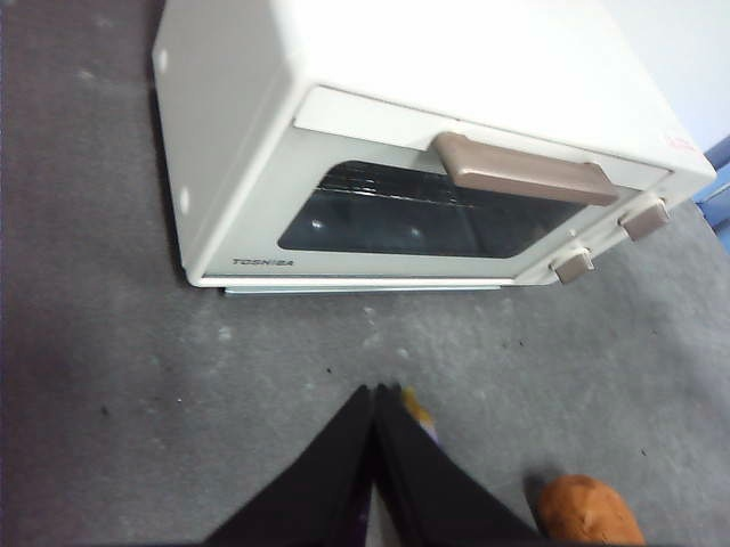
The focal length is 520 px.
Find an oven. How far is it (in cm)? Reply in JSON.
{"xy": [422, 149], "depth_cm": 26.6}
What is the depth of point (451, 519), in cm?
6.8
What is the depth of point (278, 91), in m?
0.219
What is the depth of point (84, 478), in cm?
27.1
